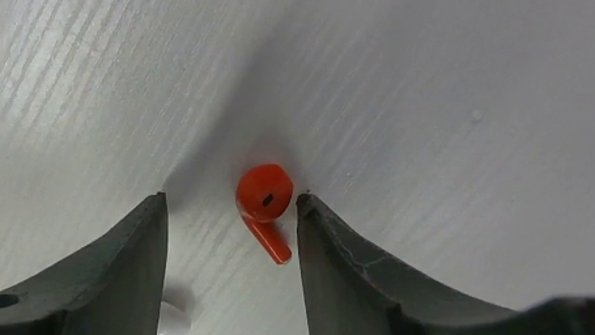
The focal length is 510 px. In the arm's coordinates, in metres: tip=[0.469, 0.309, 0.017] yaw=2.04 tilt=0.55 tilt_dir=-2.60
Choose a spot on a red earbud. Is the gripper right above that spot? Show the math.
Red earbud: at (266, 187)
Where the gripper would land: (232, 200)
Offset right in the image ≈ 0.010 m
Offset up in the image ≈ 0.007 m
Image right, in the arm's axes = (cos(yaw), sin(yaw)) = (cos(2.04), sin(2.04)) = (-0.452, 0.892)
Image up, in the arm's axes = (-sin(yaw), cos(yaw)) = (-0.892, -0.452)
Move = offset right × image right + offset up × image up = 0.010 × (-0.452, 0.892) + 0.007 × (-0.892, -0.452) = (-0.011, 0.006) m
Goal = tip + move = (0.469, 0.309) + (-0.011, 0.006) = (0.458, 0.315) m
Length of the move = √((-0.011)² + 0.006²) = 0.013 m
Lined up (within 0.02 m)? 0.013 < 0.02, so yes
